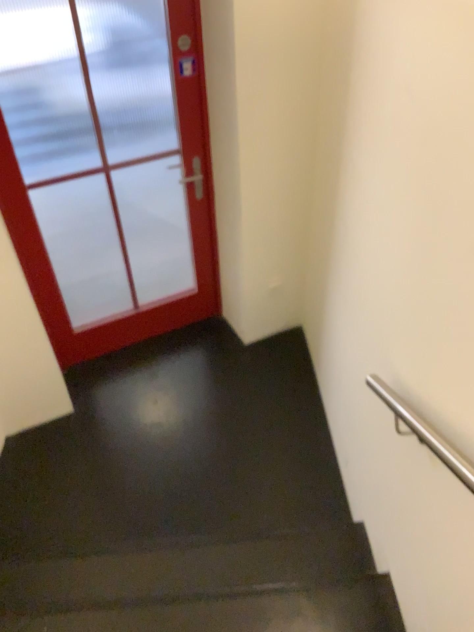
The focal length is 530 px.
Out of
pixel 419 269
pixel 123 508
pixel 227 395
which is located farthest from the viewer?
pixel 227 395

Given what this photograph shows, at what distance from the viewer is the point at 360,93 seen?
67.4 inches

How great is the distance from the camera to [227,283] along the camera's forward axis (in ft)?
9.79

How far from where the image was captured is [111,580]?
196 cm

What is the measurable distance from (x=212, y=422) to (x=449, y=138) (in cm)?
200

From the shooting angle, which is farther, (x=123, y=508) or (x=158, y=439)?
(x=158, y=439)

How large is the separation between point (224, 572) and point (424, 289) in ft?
4.29

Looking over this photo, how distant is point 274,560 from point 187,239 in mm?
2173

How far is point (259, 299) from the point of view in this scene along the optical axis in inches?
118

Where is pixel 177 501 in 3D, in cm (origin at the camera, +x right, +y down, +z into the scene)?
(-28, 86, 245)

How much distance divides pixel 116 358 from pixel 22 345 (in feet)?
2.39

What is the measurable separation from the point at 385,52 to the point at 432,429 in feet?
3.34

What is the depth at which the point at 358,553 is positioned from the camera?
2082 mm

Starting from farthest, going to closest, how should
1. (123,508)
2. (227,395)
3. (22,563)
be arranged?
(227,395) > (123,508) > (22,563)

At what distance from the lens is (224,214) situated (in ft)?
9.07

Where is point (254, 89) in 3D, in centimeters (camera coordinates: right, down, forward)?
(7, -94, 222)

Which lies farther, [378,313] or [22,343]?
[22,343]

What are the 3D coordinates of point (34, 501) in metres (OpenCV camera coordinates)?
(-0.94, 0.86, 2.47)

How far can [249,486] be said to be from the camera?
8.20ft

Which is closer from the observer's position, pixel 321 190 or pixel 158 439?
pixel 321 190

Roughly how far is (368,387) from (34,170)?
1.70m

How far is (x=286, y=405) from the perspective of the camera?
286 cm

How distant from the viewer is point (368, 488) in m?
2.01
